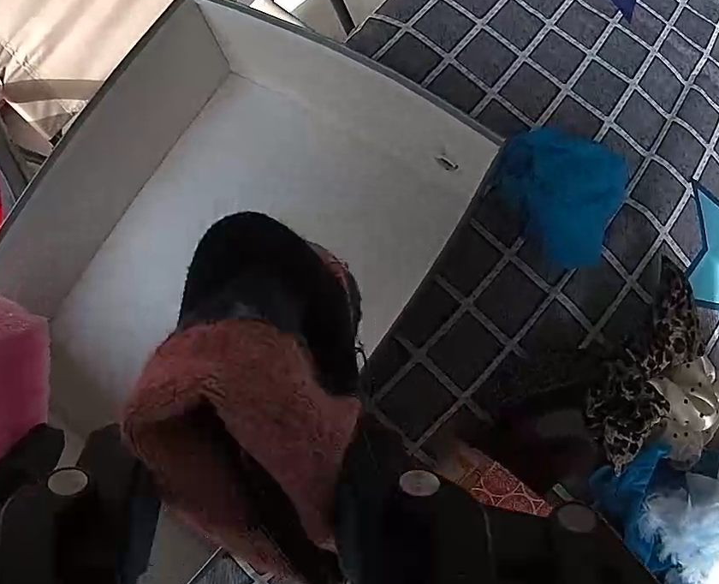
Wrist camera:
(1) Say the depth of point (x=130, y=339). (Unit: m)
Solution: 0.327 m from the camera.
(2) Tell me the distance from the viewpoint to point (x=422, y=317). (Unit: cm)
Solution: About 32.6 cm.
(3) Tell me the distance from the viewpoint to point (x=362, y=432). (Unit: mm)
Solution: Point (x=362, y=432) sits about 99 mm away.
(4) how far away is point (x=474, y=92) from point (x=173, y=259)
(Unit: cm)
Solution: I get 23.9 cm.
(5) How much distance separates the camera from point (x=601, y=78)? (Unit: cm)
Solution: Close to 34.5 cm.
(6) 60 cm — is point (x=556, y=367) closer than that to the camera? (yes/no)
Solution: Yes.
